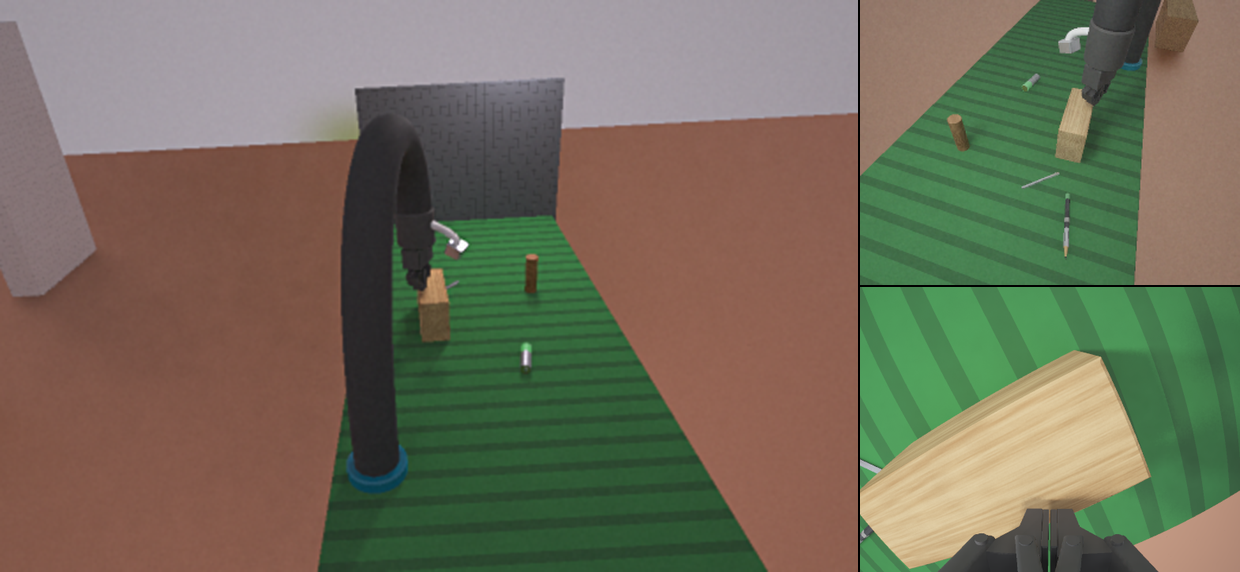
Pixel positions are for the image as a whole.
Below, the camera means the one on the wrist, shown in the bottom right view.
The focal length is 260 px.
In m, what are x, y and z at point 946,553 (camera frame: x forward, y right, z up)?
(0.119, -0.055, -0.066)

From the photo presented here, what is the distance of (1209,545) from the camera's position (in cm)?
114.2

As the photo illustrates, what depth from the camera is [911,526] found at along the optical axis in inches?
4.44

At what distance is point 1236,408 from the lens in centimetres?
18.9

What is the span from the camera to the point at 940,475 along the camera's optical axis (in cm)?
10.3

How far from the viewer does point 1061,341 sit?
17.1 cm

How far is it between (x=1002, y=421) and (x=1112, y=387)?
1.68 inches

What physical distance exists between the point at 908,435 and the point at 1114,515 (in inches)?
7.54

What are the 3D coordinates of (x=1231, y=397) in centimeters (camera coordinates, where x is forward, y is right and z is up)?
(18.5, 15.9, 2.8)

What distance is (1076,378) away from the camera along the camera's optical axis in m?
0.091

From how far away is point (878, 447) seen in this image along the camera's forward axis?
194mm

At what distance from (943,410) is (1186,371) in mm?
190

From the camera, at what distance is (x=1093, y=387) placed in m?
0.092

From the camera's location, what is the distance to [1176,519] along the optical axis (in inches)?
8.87

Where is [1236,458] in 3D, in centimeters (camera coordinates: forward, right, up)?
(20.5, 18.2, -2.8)
